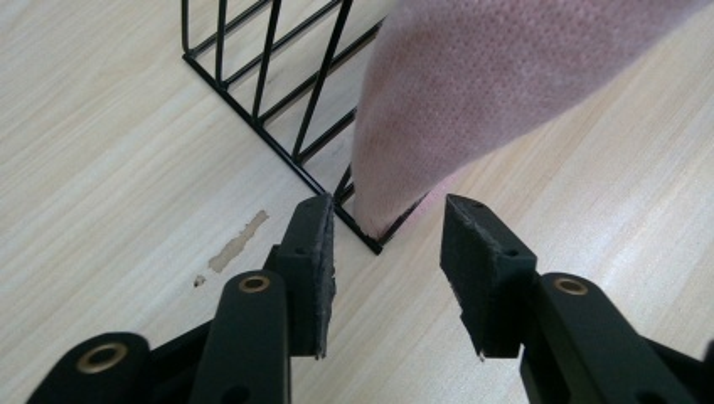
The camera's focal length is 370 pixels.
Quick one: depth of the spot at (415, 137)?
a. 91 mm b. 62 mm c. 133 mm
a.
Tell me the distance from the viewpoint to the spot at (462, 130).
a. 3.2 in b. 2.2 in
a.
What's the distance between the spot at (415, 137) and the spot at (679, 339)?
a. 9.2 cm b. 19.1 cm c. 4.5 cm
b.
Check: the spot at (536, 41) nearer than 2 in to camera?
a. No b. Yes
a.
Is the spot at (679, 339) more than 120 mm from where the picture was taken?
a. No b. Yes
b.
